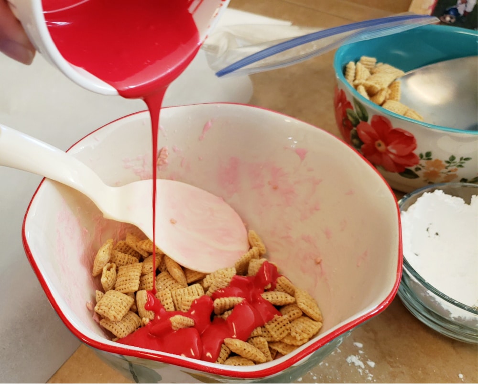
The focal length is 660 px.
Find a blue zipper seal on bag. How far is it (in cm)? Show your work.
Position in the image: (332, 31)
Edge pixels: (215, 73), (435, 18)
Size in the image = √((435 − 215)² + (73 − 18)²) = 227 px
Real size ≈ 20.0 cm
Distance = focal length × real size ÷ size in the image = 660 × 20.0 ÷ 227 = 58.1 cm
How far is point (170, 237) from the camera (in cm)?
56.4
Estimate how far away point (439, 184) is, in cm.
58.4
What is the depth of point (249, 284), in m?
0.55
